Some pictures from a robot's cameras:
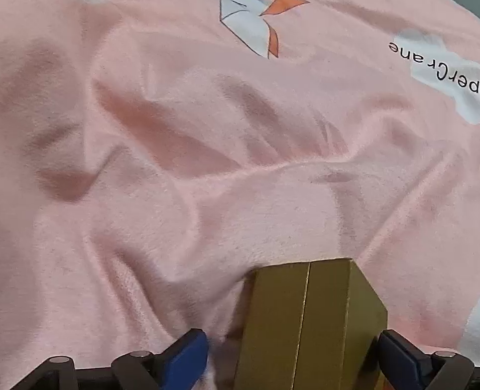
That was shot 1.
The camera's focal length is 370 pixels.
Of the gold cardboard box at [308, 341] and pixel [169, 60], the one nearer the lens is the gold cardboard box at [308, 341].
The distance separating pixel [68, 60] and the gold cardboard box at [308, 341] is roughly 13 centimeters.
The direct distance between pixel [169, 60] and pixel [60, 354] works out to 15 centimeters.
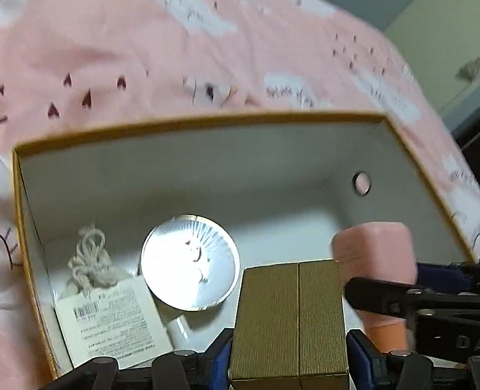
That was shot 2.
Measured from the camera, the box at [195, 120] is 23 centimeters away.
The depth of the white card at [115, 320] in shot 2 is 22 centimeters.
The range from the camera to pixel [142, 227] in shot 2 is 29 centimeters.
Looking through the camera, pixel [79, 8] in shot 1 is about 13 centimeters away.
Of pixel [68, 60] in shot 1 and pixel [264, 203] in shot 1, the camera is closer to pixel [68, 60] in shot 1.
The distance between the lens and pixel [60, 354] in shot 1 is 11 centimeters.
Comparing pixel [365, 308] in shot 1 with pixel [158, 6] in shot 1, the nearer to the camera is pixel [365, 308] in shot 1.
